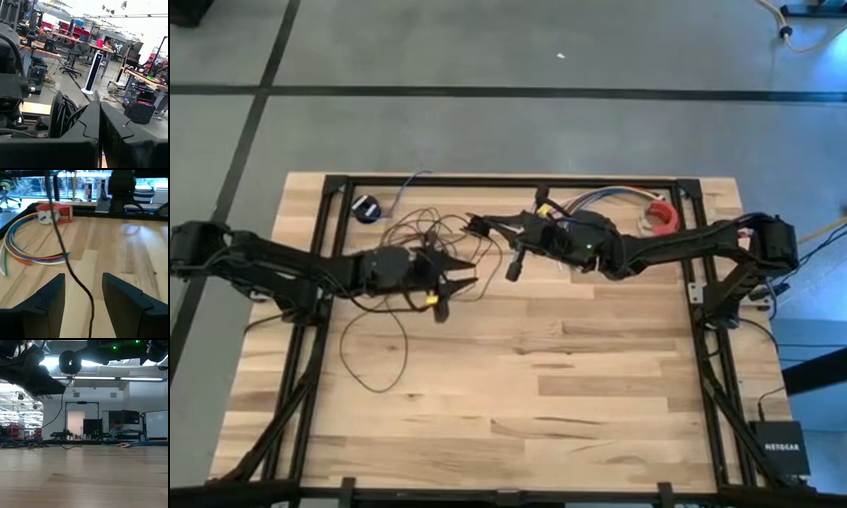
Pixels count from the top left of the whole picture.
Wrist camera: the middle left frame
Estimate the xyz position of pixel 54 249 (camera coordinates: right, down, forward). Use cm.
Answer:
(-8.3, -1.2, 42.0)

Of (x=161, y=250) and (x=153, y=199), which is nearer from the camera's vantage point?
(x=161, y=250)

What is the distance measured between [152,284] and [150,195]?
9.100 ft

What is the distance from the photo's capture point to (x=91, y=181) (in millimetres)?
3103

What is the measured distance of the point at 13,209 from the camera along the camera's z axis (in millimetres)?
2964

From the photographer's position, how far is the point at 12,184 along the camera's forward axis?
3079mm

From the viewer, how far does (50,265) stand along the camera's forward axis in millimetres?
365

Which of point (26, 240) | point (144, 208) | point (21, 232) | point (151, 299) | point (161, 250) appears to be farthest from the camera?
point (144, 208)

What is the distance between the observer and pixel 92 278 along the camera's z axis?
0.34 m

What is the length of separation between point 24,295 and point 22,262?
0.11 metres

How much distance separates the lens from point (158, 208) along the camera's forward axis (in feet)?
1.93

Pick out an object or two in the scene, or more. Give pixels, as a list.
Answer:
- red tape holder [54, 212]

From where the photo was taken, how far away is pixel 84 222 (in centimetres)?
56.5

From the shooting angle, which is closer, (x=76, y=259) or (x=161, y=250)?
(x=76, y=259)

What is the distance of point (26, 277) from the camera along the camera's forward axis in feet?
1.09

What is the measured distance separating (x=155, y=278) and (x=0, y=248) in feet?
1.35

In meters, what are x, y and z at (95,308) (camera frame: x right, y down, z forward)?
(0.020, 0.099, 0.274)

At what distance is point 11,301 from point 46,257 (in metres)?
0.13
